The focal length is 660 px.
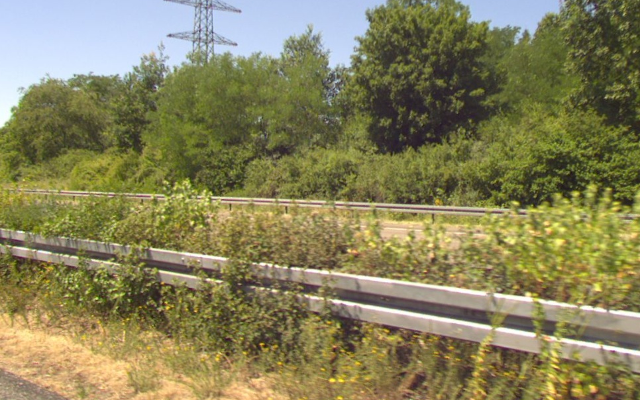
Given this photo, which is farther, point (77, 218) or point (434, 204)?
point (434, 204)

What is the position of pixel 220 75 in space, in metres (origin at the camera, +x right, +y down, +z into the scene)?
(-6.16, -7.52, 40.90)

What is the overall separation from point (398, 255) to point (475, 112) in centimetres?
2019

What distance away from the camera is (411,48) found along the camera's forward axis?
110 feet

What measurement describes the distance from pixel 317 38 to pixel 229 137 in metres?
8.64

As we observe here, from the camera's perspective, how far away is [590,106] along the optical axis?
27475 millimetres

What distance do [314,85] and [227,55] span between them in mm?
9537

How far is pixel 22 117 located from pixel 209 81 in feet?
107

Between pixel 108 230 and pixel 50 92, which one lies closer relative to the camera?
pixel 108 230

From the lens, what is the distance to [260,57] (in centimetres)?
4548

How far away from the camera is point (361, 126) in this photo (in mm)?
37712

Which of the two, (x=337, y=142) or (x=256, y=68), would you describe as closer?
(x=337, y=142)

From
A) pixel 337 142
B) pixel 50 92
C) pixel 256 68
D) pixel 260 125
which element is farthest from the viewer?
pixel 50 92

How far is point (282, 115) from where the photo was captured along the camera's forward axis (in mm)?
36674

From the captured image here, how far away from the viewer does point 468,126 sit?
3133 centimetres

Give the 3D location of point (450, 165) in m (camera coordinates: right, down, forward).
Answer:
(5.73, -1.51, 28.92)

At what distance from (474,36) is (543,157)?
8.58 meters

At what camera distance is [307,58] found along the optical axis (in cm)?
3767

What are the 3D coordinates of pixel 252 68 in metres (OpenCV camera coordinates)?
(-4.20, -7.92, 40.50)

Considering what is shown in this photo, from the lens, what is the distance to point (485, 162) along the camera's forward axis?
2906 centimetres

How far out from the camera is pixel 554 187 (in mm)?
25245

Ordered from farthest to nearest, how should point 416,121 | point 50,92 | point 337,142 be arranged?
point 50,92
point 337,142
point 416,121

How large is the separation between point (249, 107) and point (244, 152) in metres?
3.14
